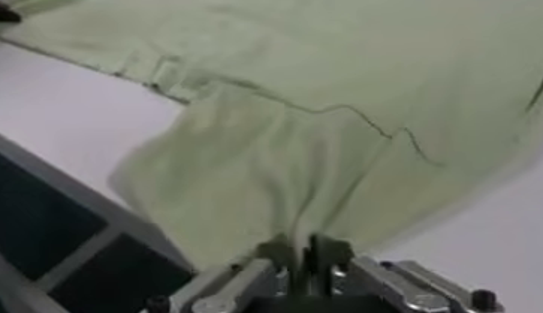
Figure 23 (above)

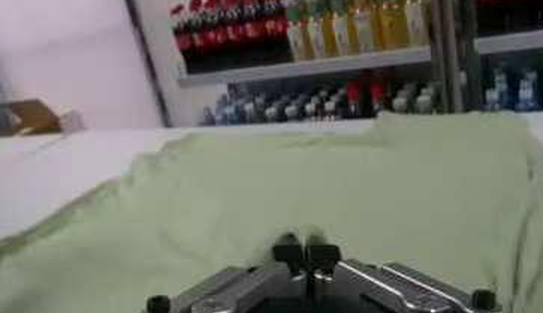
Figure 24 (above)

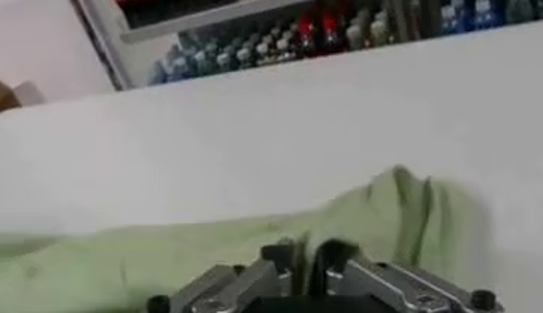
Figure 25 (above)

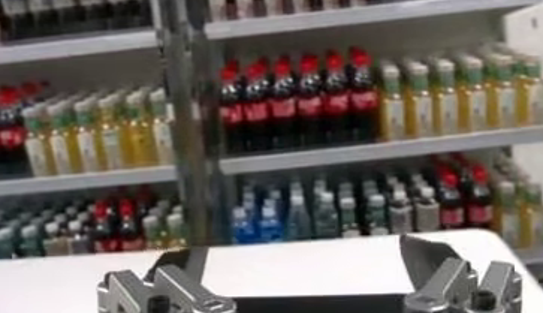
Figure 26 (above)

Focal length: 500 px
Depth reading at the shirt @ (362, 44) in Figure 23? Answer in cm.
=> 39.8
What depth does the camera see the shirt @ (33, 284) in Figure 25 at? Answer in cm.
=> 36.9
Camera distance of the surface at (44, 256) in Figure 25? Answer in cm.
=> 40.2
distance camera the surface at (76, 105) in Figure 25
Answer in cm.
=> 81.2
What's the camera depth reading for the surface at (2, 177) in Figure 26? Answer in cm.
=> 140.7
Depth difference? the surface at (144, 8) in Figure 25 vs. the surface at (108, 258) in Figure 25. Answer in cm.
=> 120.0
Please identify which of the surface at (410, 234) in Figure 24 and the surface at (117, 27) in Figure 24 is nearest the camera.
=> surface at (410, 234) in Figure 24
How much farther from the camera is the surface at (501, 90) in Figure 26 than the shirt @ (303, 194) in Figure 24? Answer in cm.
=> 70.1
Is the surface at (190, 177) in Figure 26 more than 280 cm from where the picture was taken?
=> No.
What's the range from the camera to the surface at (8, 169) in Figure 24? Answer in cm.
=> 91.2
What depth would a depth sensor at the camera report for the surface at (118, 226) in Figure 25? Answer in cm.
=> 42.9
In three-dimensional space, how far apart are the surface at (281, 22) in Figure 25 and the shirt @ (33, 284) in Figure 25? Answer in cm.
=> 136.7
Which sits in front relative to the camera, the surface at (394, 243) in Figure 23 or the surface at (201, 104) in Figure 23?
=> surface at (394, 243) in Figure 23
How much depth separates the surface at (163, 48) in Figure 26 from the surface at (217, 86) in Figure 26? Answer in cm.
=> 19.3
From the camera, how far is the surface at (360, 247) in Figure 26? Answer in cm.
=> 56.0
